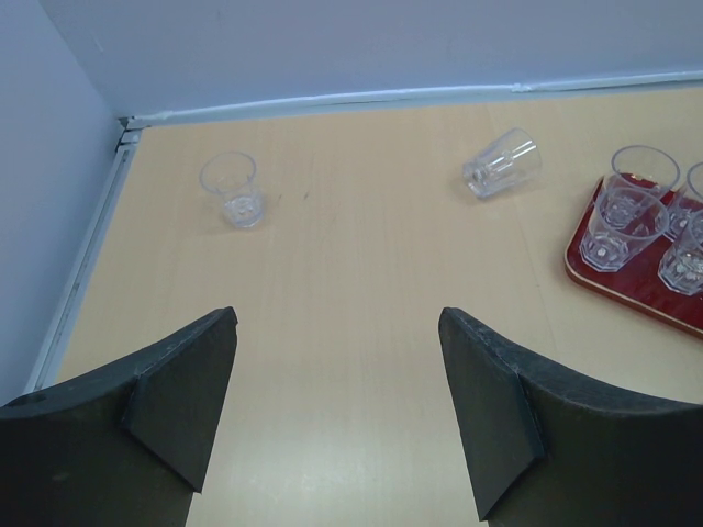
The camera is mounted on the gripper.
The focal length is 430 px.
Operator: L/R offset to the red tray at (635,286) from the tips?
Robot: 29.5 centimetres right
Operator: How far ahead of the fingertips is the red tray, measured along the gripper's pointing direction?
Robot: 17.9 centimetres
